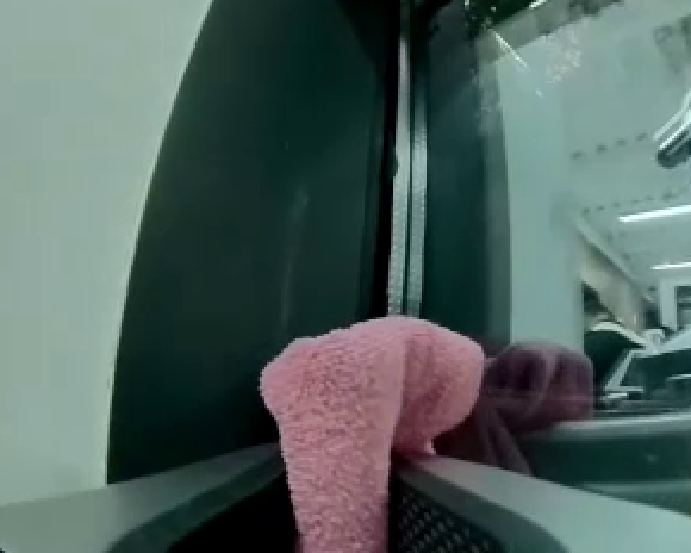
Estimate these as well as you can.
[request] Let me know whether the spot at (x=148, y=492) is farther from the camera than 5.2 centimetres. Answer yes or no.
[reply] Yes
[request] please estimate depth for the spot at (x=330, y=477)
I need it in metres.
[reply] About 0.078 metres
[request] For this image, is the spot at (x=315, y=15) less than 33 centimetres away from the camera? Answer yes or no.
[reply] Yes
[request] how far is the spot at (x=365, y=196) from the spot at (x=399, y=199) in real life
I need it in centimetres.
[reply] About 1.6 centimetres
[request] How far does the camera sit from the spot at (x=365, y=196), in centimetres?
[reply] About 14.9 centimetres
